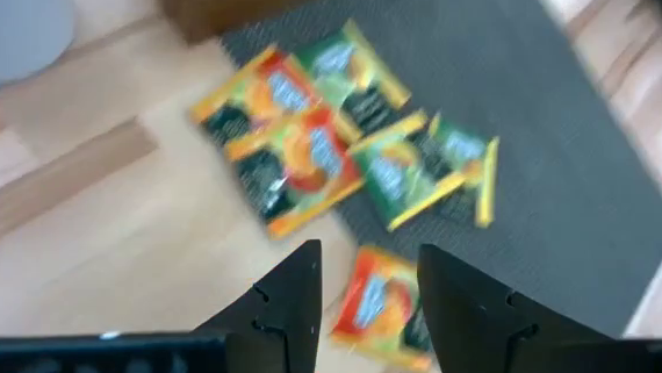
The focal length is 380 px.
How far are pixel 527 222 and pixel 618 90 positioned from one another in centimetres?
24.1

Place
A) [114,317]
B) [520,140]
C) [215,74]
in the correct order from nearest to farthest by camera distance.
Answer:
[114,317], [215,74], [520,140]

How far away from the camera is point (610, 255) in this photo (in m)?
0.351

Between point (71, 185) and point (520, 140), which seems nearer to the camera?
point (71, 185)

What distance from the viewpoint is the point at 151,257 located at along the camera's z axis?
20.8 cm

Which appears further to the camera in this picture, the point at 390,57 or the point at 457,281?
the point at 390,57

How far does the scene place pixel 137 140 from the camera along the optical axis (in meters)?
0.219

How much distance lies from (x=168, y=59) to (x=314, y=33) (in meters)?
0.105

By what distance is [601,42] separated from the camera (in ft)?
1.416

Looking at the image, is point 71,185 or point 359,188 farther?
point 359,188

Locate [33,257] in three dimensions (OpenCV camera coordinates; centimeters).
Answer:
(-14.8, 3.5, 18.8)

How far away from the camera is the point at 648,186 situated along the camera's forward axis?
15.84 inches

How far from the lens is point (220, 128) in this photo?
0.235 metres

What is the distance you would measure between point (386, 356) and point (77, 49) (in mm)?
264

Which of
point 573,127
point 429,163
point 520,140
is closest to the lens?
point 429,163

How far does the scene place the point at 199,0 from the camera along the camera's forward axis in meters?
0.207

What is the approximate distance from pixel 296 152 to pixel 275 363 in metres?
0.196

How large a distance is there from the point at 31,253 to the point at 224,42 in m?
0.164

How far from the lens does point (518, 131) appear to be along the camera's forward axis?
34.0 cm

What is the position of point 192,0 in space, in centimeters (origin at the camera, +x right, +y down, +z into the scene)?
(-7.5, -10.0, 20.5)

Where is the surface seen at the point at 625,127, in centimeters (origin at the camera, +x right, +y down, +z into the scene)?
(33.2, -6.7, 41.2)

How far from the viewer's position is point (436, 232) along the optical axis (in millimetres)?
281

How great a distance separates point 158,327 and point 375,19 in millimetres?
269
